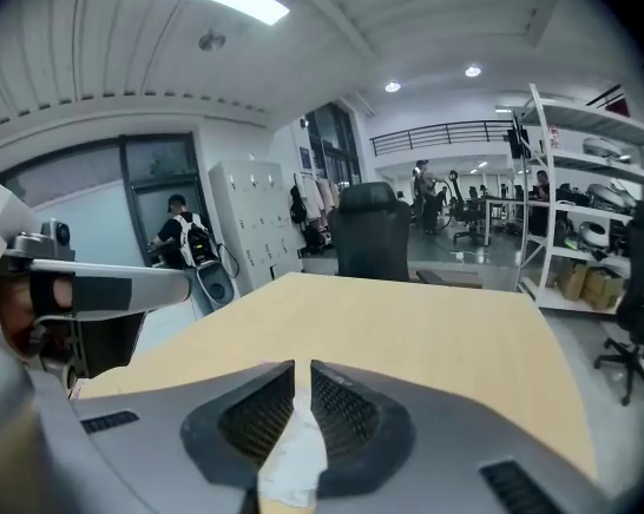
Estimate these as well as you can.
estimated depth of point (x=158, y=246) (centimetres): 156
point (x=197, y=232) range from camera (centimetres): 147
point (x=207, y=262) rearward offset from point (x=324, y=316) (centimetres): 98
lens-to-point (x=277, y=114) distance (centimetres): 237
